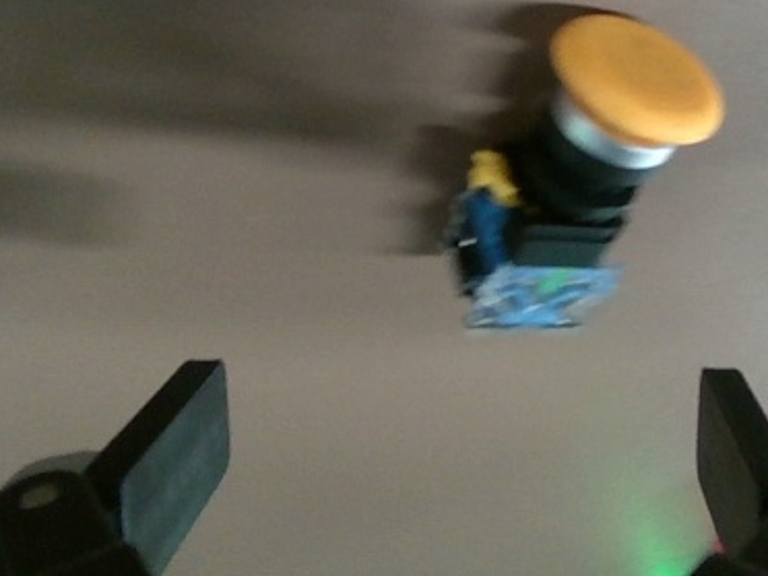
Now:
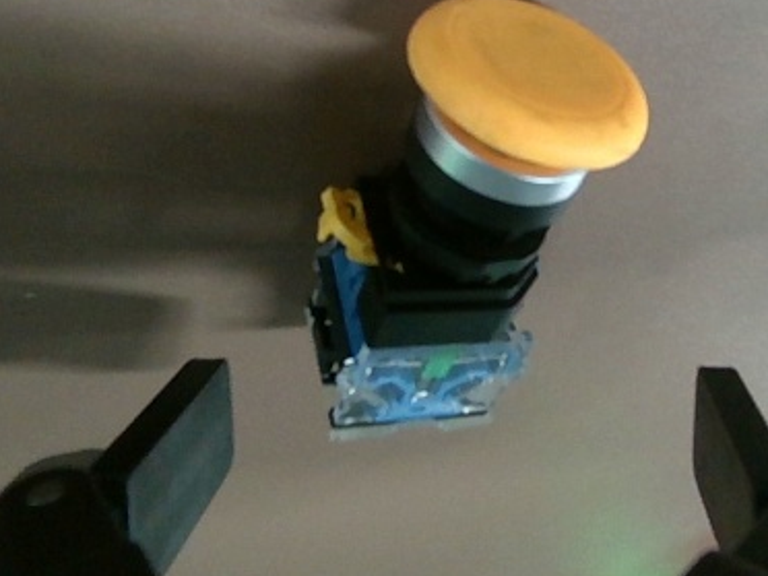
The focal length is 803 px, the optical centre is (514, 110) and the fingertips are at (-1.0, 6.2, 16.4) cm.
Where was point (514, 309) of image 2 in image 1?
[610, 244]
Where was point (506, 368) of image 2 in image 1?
[597, 291]
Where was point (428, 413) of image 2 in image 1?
[535, 322]
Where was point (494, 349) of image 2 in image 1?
[591, 275]
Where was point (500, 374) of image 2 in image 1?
[592, 295]
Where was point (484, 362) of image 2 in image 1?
[582, 284]
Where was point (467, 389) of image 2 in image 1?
[566, 305]
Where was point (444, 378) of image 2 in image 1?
[552, 295]
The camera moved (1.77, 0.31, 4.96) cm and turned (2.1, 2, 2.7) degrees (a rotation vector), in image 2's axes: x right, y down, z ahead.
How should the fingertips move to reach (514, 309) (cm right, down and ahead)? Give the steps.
Same point in image 1: (610, 244)
Lens distortion: small
Without the rotation = (610, 244) rotated by (-2.1, -2, -2.7) degrees = (589, 270)
Shift in x = 589 - 514 = 75 px
Pixels from centre = 589 - 514 = 75 px
Depth = (focal length · move right - pixels from centre · move ahead) / shift = (803 · 1.77 - 75 · 4.96) / 75 = (1421.31 - 372) / 75 = 1049.31 / 75 = 14.0 cm
Right of the camera = (x - centre x) · depth / focal length = (514 - 514) · 14.0 / 803 = 0.0 cm
Down from the camera = (y - centre y) · depth / focal length = (309 - 110) · 14.0 / 803 = 3.5 cm
Offset = (right, down, depth) - fingertips = (0.0, 3.5, 14.0) - (-1.0, 6.2, 16.4) = (1.0, -2.7, -2.4) cm
If I closed now, would that point be between the fingertips? no
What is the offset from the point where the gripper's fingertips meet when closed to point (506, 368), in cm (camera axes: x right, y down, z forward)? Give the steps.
Same point in image 1: (597, 291)
Lens distortion: small
Without the rotation = (597, 291) rotated by (-2.1, -2, -2.7) degrees = (579, 318)
Shift in x = 579 - 506 = 73 px
Pixels from centre = 579 - 514 = 65 px
Depth = (focal length · move right - pixels from centre · move ahead) / shift = (803 · 1.77 - 65 · 4.96) / 73 = (1421.31 - 322.4) / 73 = 1098.91 / 73 = 15.1 cm
Right of the camera = (x - centre x) · depth / focal length = (506 - 514) · 15.1 / 803 = -0.2 cm
Down from the camera = (y - centre y) · depth / focal length = (368 - 110) · 15.1 / 803 = 4.9 cm
Offset = (right, down, depth) - fingertips = (-0.2, 4.9, 15.1) - (-1.0, 6.2, 16.4) = (0.8, -1.3, -1.3) cm
If I closed now, would that point be between the fingertips? maybe
